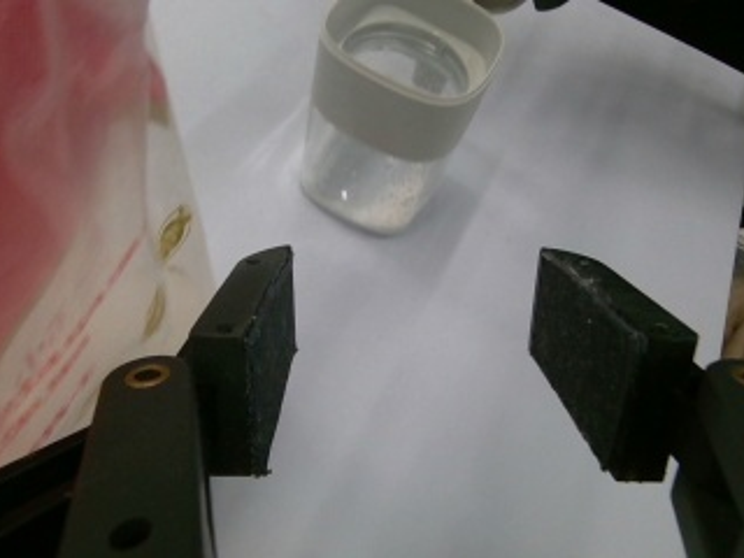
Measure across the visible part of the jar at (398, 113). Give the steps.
Physical size ~ 7.2 cm
Edge pixels: (309, 100), (468, 124)
Size in the image = sqrt((468 - 309)**2 + (124 - 100)**2) = 161 px
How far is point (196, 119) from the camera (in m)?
0.301
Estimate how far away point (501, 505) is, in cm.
23.4
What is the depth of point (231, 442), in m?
0.078
